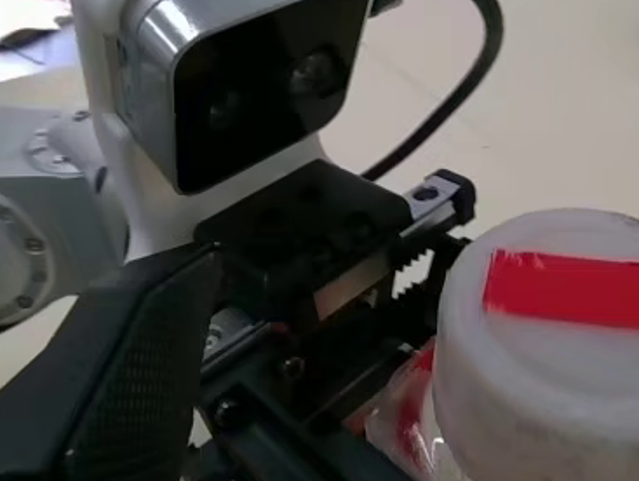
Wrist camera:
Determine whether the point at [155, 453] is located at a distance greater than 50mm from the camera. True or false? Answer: True
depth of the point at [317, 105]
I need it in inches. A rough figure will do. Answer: About 5in
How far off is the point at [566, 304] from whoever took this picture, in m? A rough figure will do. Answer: About 0.08m
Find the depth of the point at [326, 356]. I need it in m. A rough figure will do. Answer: About 0.15m
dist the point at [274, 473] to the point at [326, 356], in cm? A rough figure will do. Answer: About 3cm
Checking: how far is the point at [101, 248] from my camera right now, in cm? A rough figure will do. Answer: About 22cm
